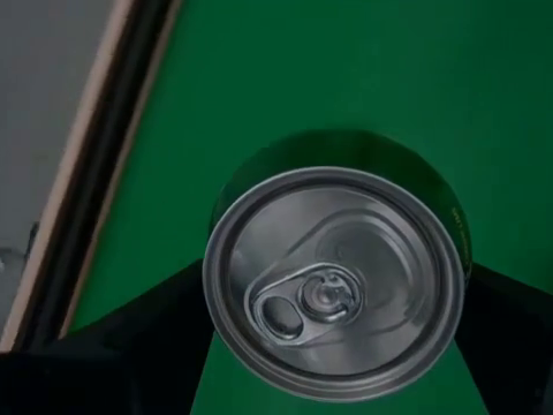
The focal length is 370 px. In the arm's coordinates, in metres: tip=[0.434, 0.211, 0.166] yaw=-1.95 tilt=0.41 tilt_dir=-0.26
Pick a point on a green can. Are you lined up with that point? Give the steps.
Green can: at (336, 283)
Going straight down, the gripper lands at: (325, 276)
Gap right in the image: about 0.002 m
Gap up in the image: about 0.002 m
Image right, in the arm's axes = (cos(yaw), sin(yaw)) = (cos(-1.95), sin(-1.95)) = (-0.370, -0.929)
Image up, in the arm's axes = (-sin(yaw), cos(yaw)) = (0.929, -0.370)
Move = gap right * image right + gap up * image up = 0.002 * (-0.370, -0.929) + 0.002 * (0.929, -0.370) = (0.001, -0.003) m
Goal = tip + move = (0.434, 0.211) + (0.001, -0.003) = (0.435, 0.208) m
Length of the move = sqrt(0.001^2 + (-0.003)^2) = 0.003 m
Lined up (within 0.02 m)? 0.003 < 0.02, so yes
